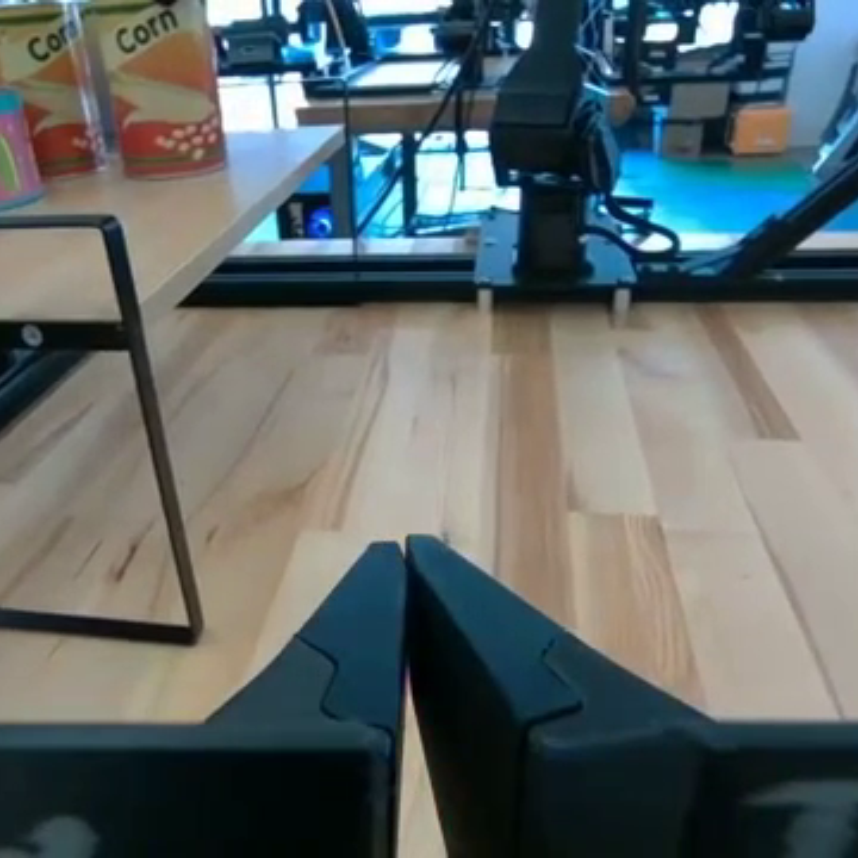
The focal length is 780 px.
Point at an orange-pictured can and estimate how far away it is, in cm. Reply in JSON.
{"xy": [153, 36], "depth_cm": 43.2}
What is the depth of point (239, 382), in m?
0.56
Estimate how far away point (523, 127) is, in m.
0.58
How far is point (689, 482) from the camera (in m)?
0.41
